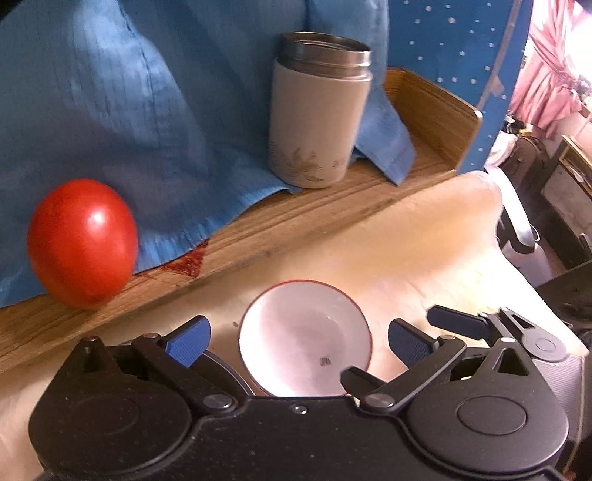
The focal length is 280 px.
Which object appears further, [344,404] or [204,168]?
[204,168]

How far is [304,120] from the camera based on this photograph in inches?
6.59

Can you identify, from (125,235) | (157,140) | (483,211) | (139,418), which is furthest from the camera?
(483,211)

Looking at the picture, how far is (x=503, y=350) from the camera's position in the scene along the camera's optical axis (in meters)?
0.073

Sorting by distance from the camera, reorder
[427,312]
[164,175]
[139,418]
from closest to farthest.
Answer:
1. [139,418]
2. [164,175]
3. [427,312]

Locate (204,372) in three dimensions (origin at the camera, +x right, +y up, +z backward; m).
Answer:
(-0.054, -0.068, -0.140)

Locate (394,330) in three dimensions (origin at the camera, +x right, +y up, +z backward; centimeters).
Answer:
(4.8, -3.9, -12.8)

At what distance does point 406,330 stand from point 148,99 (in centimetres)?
18.3

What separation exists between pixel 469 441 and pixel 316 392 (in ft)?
0.520

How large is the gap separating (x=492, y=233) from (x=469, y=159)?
176 mm

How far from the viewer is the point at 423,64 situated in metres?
0.262

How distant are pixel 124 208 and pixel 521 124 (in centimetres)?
211.0

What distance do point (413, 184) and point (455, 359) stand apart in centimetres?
19.4

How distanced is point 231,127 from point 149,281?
0.124 metres

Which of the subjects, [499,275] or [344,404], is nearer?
[344,404]

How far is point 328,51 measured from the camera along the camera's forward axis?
0.442 ft

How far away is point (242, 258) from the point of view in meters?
0.172

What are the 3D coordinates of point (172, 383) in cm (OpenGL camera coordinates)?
(-3.4, -3.5, -6.3)

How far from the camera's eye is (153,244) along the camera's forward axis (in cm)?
16.3

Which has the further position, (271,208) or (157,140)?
(271,208)

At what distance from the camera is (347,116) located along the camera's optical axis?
16.9 centimetres

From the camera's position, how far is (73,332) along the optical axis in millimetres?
124

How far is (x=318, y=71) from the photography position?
0.141 metres
